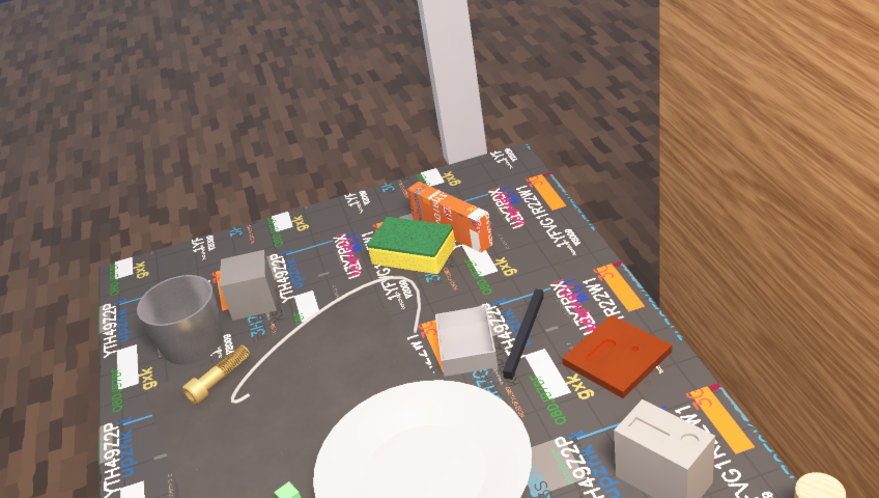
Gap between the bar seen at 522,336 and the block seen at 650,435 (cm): 15.2
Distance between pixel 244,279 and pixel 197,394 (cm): 14.9
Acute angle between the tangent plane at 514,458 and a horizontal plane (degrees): 24
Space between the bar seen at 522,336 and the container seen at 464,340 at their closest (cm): 1.0
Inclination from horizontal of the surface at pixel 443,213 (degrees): 90
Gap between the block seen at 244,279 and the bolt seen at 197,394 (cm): 6.7
